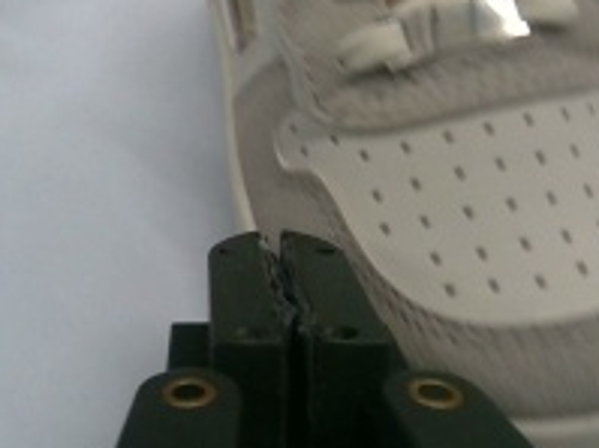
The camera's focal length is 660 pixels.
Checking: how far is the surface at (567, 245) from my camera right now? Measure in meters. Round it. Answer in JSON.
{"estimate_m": 0.12}
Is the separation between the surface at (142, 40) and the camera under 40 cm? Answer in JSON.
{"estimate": true}
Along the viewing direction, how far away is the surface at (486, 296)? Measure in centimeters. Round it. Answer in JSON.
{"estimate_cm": 10}
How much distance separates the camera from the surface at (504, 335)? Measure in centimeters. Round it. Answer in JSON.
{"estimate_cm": 10}
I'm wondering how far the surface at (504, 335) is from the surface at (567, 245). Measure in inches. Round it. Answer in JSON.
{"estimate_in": 1}
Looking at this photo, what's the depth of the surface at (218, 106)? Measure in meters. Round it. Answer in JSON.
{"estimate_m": 0.17}
